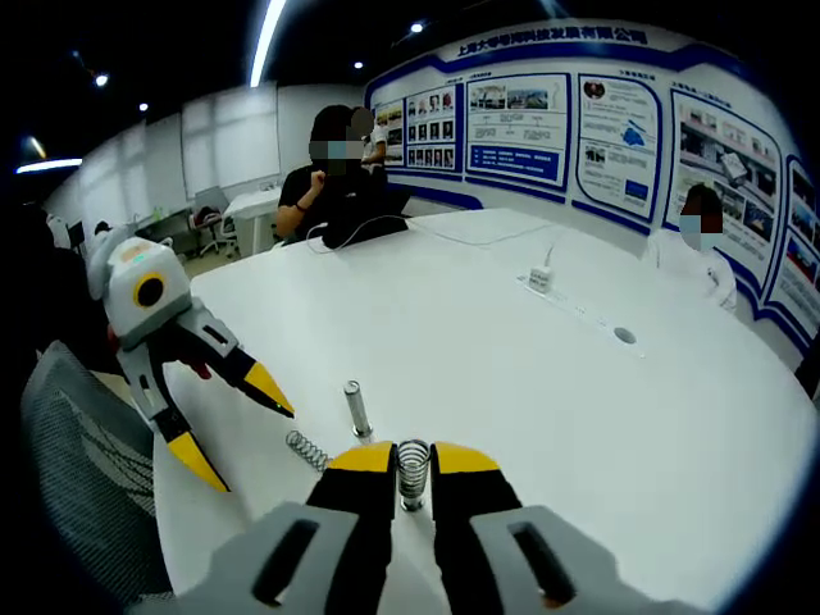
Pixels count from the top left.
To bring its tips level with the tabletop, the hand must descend 0.08 m.
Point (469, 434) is 0.00 m above the tabletop.
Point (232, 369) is 0.08 m above the tabletop.
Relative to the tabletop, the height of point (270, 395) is 0.06 m.
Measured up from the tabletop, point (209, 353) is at 0.09 m.
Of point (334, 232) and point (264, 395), point (264, 395) is higher.
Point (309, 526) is 0.13 m above the tabletop.
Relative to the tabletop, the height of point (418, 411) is 0.00 m.
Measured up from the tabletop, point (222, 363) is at 0.08 m.
